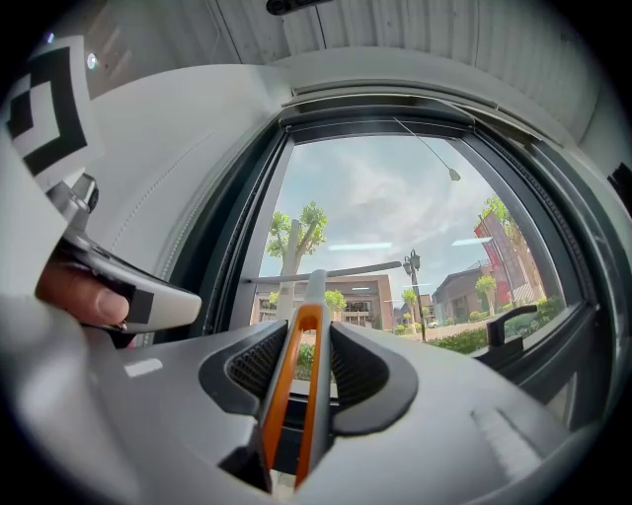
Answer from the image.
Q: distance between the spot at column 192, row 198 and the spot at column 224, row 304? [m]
Estimated: 0.178m.

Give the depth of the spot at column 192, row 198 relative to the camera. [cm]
Somewhere near 19.9cm.

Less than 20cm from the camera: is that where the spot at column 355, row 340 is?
Yep

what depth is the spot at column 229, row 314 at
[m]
About 0.184m from the camera.

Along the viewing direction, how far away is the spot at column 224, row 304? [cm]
18.7cm, roughly.

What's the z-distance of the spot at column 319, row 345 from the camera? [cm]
It's about 8.1cm away.

